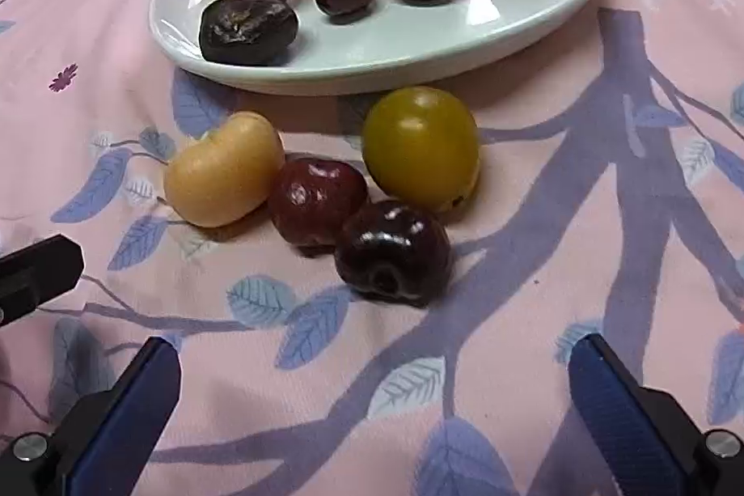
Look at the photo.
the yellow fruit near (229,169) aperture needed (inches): 1.7
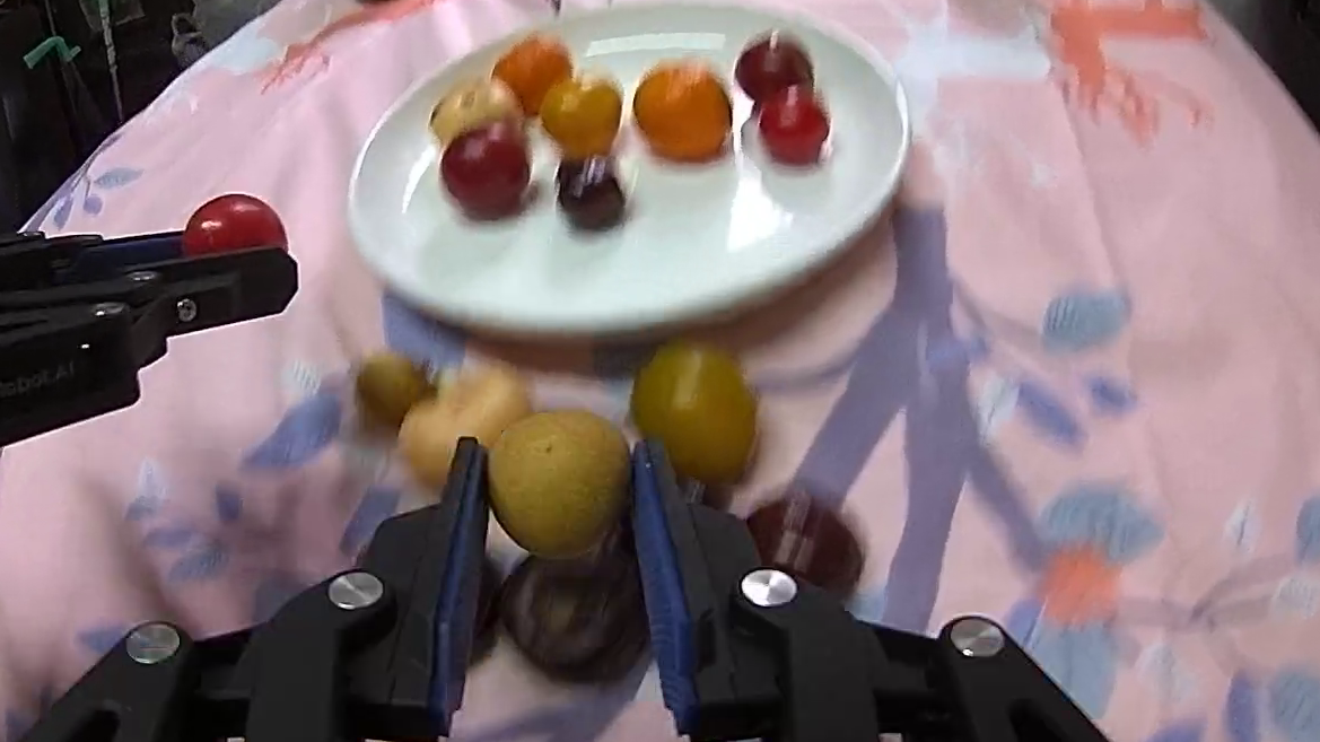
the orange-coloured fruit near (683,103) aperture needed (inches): 1.8
